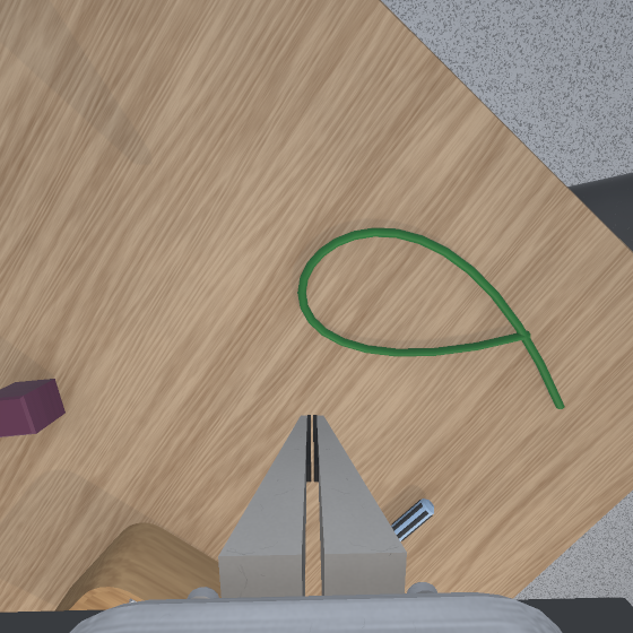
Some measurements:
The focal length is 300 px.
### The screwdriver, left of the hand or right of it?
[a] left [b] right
b

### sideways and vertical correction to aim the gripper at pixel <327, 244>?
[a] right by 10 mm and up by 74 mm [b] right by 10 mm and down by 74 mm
a

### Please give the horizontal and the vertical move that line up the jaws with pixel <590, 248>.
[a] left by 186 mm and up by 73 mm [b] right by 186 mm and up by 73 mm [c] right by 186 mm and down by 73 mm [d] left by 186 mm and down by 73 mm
b

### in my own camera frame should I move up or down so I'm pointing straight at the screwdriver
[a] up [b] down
b

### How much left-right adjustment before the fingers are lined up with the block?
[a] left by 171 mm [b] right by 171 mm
a

